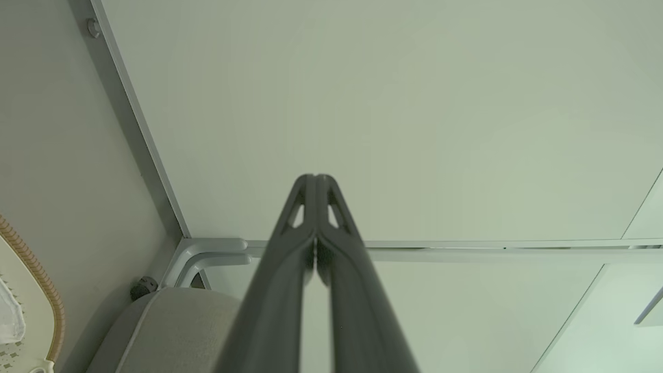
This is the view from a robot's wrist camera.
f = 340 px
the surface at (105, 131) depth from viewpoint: 751 millimeters.
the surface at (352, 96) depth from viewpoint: 732 millimeters.
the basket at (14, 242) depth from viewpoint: 367 millimeters.
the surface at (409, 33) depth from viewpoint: 655 millimeters.
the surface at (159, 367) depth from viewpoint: 596 millimeters.
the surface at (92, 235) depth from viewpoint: 694 millimeters.
